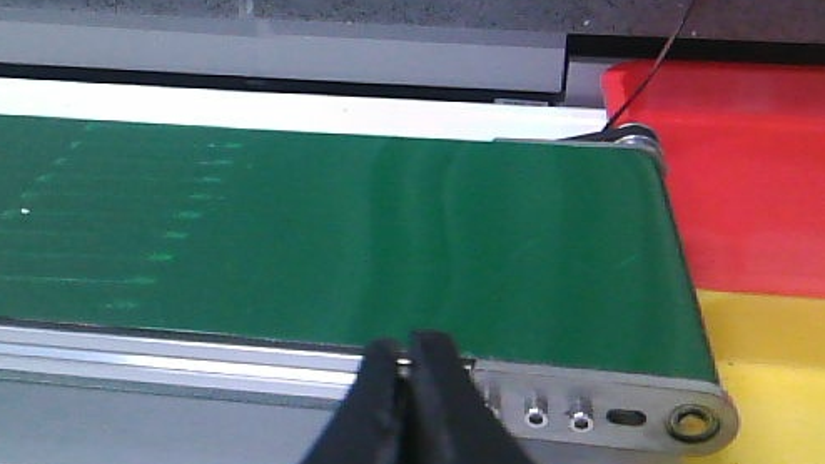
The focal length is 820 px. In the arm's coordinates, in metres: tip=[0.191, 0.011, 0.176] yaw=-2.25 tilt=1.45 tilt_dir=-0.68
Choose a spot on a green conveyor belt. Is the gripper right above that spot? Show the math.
Green conveyor belt: pixel (531, 249)
Going straight down, the gripper lands: below the picture
Offset right in the picture ≈ 0.041 m
Offset up in the picture ≈ 0.175 m
Picture right, in the arm's axes = (cos(yaw), sin(yaw)) = (cos(-2.25), sin(-2.25)) = (-0.628, -0.778)
Picture up, in the arm's axes = (-sin(yaw), cos(yaw)) = (0.778, -0.628)
Move = offset right * picture right + offset up * picture up = 0.041 * (-0.628, -0.778) + 0.175 * (0.778, -0.628) = (0.110, -0.142) m
Target = tip + move = (0.191, 0.011) + (0.110, -0.142) = (0.301, -0.131) m
Length of the move = sqrt(0.110^2 + (-0.142)^2) = 0.180 m
Lined up (within 0.02 m)? 0.180 >= 0.02, so no
